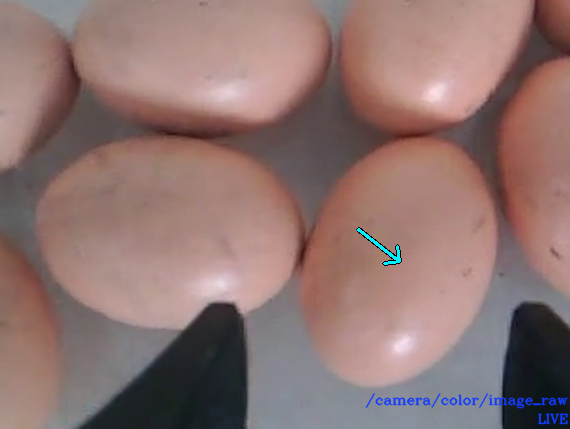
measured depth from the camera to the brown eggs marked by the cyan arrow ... 0.16 meters
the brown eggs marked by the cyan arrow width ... 0.04 meters
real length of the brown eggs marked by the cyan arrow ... 0.06 meters
